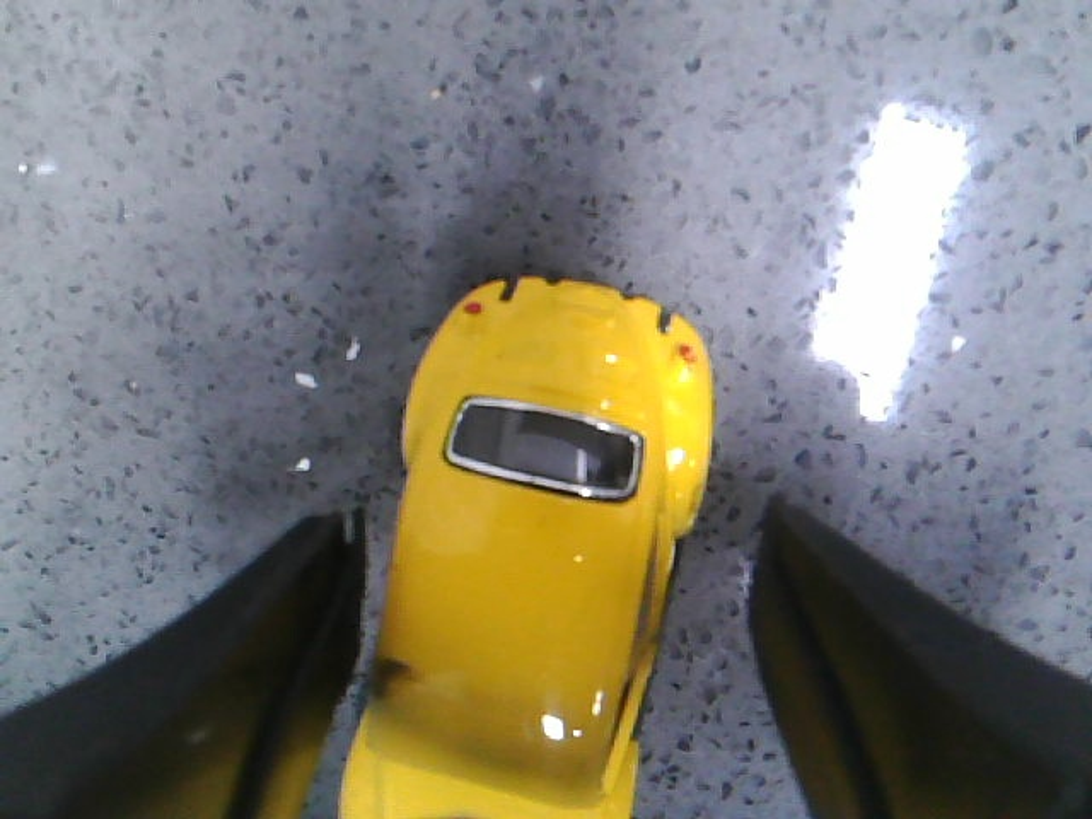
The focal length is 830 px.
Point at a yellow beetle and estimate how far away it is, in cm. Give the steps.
Location: (558, 427)
Opposite edges: (398, 539), (665, 584)
Size in the image = √((665 - 398)² + (584 - 539)²) = 271 px
True size ≈ 3.7 cm
Distance = focal length × true size / size in the image = 830 × 3.7 / 271 = 11.3 cm
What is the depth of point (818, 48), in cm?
12.9
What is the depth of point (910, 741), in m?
0.08
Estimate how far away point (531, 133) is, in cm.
13.7
